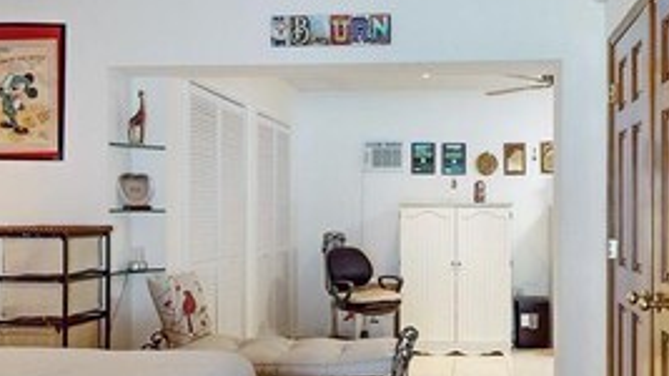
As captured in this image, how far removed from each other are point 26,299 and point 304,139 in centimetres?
332

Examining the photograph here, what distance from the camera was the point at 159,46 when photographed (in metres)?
3.73

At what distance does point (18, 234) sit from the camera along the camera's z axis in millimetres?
3466

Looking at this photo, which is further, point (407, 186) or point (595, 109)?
point (407, 186)

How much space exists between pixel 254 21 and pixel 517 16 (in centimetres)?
140

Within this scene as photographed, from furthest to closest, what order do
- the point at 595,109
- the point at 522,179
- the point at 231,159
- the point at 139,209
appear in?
the point at 522,179
the point at 231,159
the point at 139,209
the point at 595,109

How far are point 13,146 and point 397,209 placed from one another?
3.26 metres

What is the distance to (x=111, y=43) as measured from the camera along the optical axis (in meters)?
3.79

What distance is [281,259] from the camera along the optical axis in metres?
6.03

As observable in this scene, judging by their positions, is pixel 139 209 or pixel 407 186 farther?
pixel 407 186

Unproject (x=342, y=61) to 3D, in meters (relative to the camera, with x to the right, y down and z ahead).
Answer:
(0.07, -0.67, 3.51)

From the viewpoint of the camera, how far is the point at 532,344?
18.1 ft

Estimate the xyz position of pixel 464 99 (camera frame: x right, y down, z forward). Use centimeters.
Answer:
(127, -84, 602)

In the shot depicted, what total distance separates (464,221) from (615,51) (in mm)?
2815

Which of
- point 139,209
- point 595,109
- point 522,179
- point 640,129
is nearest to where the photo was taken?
point 640,129

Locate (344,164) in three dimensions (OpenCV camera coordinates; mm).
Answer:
(152, -222, 6298)

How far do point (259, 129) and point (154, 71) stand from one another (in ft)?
5.74

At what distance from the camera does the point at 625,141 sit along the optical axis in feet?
8.92

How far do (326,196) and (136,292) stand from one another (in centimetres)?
266

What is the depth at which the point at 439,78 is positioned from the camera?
17.8 ft

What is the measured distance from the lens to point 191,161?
4.41m

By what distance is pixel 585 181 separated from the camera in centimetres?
316
